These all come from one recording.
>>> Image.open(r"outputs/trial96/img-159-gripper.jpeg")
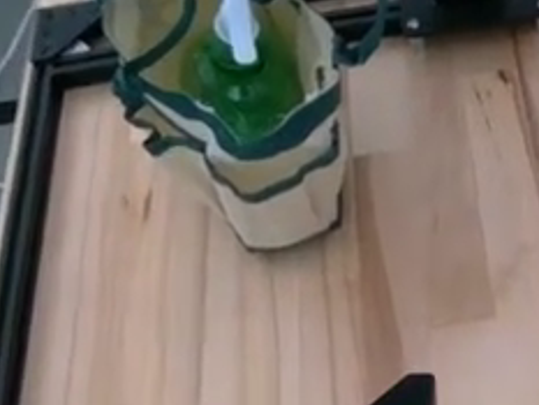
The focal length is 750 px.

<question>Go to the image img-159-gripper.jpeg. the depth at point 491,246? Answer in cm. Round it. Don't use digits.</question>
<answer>fifty-two centimetres</answer>
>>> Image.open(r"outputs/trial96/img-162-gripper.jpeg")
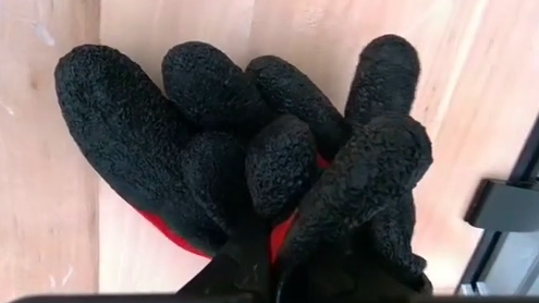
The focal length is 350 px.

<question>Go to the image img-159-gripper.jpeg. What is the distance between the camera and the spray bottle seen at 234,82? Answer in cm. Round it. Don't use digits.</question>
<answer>fifty centimetres</answer>
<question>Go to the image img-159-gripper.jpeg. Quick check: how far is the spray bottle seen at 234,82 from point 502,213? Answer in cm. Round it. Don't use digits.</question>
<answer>twenty-one centimetres</answer>
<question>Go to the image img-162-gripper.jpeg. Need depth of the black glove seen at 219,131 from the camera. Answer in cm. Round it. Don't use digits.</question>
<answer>ten centimetres</answer>
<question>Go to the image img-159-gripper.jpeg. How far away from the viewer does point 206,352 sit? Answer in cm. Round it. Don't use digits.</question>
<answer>fifty-five centimetres</answer>
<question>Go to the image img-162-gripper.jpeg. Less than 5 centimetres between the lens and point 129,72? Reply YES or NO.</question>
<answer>NO</answer>
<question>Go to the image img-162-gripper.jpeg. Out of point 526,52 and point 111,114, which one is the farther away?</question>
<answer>point 526,52</answer>
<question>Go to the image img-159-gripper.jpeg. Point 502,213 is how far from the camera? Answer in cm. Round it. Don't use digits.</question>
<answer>fifty-three centimetres</answer>
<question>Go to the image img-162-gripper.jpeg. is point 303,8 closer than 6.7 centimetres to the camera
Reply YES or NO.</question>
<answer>NO</answer>
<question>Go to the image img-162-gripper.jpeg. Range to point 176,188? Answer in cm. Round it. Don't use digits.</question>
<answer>ten centimetres</answer>
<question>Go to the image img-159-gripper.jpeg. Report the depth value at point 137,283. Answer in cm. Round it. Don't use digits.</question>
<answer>sixty centimetres</answer>
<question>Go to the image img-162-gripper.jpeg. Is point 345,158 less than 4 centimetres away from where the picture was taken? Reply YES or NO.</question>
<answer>NO</answer>
